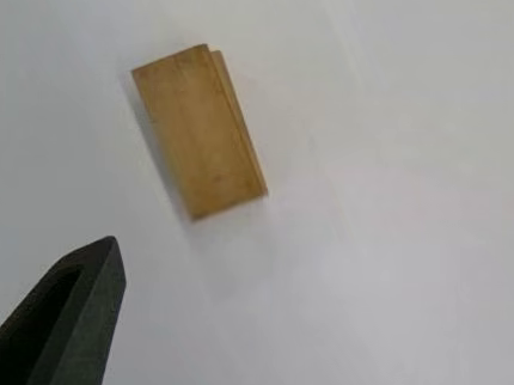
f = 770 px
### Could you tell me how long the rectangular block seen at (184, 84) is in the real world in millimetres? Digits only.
63

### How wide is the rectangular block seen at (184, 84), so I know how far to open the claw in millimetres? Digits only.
35

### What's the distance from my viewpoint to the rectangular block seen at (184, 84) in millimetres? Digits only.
308

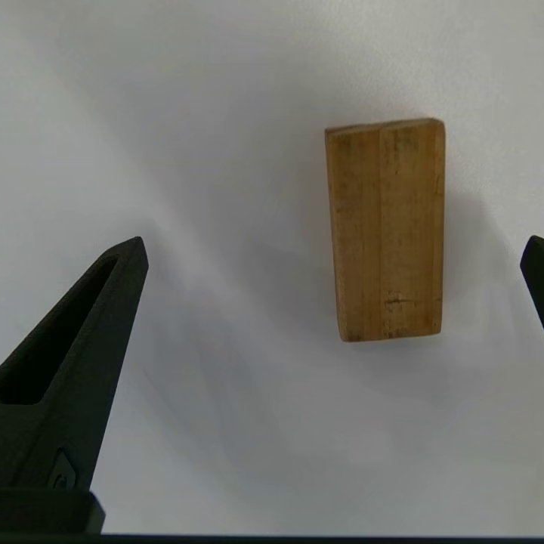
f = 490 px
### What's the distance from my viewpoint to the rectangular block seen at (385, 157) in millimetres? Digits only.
132

